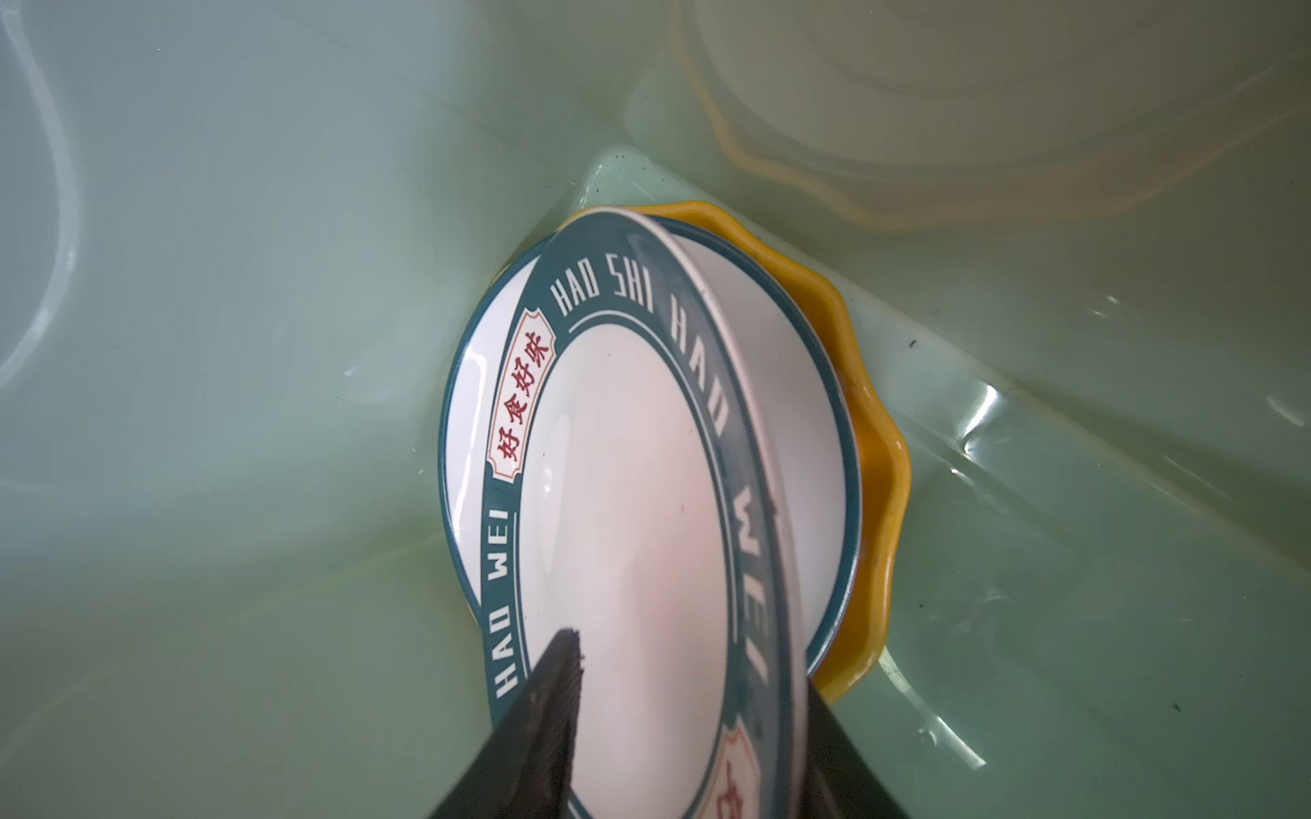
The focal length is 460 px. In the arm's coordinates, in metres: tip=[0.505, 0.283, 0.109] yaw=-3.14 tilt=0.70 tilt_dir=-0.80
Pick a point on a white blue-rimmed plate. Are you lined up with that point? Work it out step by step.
White blue-rimmed plate: at (794, 382)
Where the gripper would land if it went straight down: (687, 625)
Gap right in the picture ≈ 0.015 m
Gap up in the picture ≈ 0.053 m
Picture right, in the arm's axes = (cos(yaw), sin(yaw)) = (cos(-3.14), sin(-3.14)) = (-1.000, -0.002)
Picture up, in the arm's axes = (-sin(yaw), cos(yaw)) = (0.002, -1.000)
Move = gap right · picture right + gap up · picture up = 0.015 · (-1.000, -0.002) + 0.053 · (0.002, -1.000) = (-0.015, -0.053) m
Target = tip + move = (0.505, 0.283) + (-0.015, -0.053) = (0.490, 0.230) m
Distance to move = √((-0.015)² + (-0.053)²) = 0.055 m
Lined up (within 0.02 m)? 0.055 ≥ 0.02, so no
